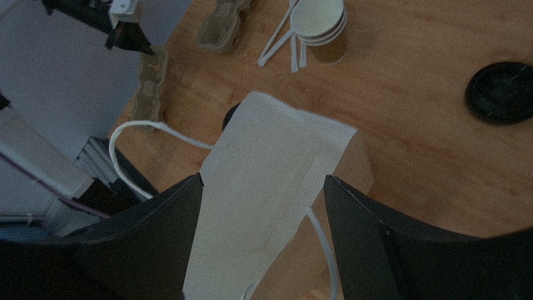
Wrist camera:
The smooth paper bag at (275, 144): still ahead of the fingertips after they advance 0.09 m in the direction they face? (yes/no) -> yes
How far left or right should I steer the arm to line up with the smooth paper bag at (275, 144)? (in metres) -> 0.016 right
